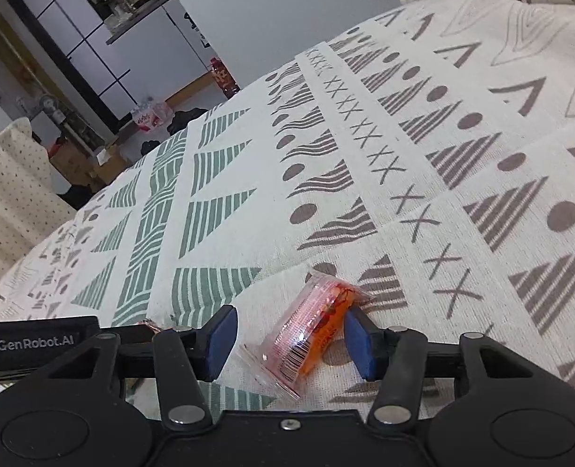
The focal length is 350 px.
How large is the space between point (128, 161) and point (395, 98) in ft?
7.05

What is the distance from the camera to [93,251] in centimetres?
38.0

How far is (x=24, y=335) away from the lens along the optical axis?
0.330ft

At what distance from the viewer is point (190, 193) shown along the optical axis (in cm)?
31.9

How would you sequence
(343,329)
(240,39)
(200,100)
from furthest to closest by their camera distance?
(200,100), (240,39), (343,329)

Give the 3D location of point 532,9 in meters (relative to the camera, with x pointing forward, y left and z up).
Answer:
(0.184, -0.195, 0.178)

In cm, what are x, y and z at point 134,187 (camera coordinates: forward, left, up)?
(42.6, 20.0, 5.9)

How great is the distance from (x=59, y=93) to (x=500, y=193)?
3.43 metres

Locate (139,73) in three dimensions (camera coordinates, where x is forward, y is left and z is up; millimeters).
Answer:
(2237, 1097, 1177)

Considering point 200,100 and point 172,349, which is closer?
point 172,349

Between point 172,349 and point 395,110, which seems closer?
point 172,349

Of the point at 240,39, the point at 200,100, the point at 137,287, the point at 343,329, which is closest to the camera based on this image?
the point at 343,329

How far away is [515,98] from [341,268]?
152 mm

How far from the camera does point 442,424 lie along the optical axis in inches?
2.00

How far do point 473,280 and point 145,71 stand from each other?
267.4 cm

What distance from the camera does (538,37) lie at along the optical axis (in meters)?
0.17

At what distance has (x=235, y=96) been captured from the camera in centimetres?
42.9

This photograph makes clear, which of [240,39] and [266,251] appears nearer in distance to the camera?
[266,251]

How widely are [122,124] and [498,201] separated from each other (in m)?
3.42

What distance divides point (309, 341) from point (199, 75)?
258.0cm

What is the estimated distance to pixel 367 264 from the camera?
0.17m

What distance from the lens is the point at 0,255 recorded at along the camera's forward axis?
2.262 feet

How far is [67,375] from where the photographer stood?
0.07 meters
